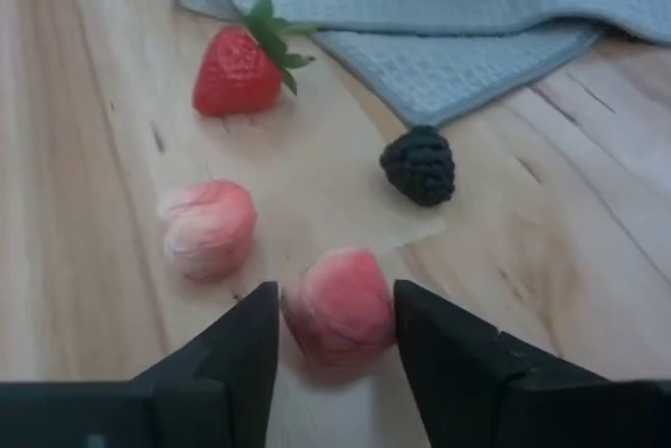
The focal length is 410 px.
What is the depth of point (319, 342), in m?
0.103
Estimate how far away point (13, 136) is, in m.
0.156
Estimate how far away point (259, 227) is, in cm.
13.7
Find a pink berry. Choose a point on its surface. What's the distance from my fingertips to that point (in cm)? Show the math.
Where the fingertips would meet: pixel (337, 294), depth ≈ 10.9 cm
Pink berry: pixel (341, 305), depth ≈ 10.1 cm
Ahead = object depth − fingertip depth = 10.1 − 10.9 = -0.8 cm
Right of the fingertips ≈ 0.0 cm
Down from the fingertips ≈ 0.1 cm
Straight-line distance = √(ahead² + right² + down²) = √((-0.8)² + 0.0² + 0.1²) = 0.8 cm
